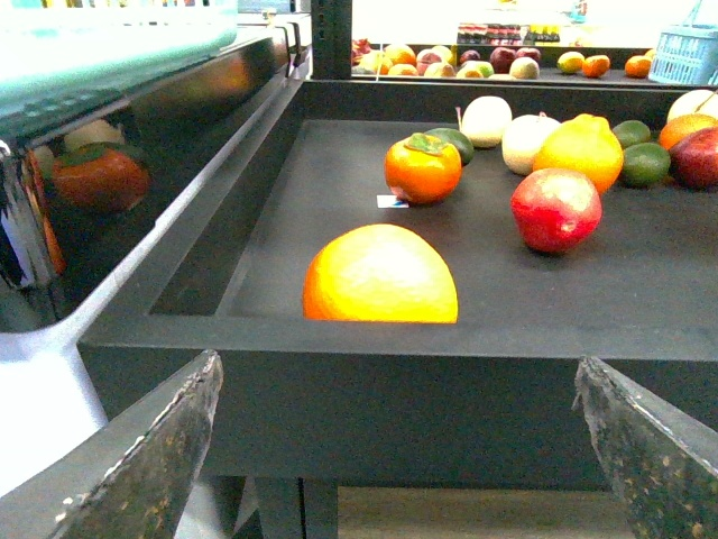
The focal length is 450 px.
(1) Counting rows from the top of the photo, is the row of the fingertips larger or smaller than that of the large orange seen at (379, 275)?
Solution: The row number is larger for the fingertips.
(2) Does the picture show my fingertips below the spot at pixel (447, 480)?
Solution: No.
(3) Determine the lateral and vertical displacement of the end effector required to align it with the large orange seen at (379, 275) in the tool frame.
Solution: Move the gripper 0.2 centimetres right and 4.4 centimetres down.
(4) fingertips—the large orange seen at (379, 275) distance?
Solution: Something like 12.5 centimetres.
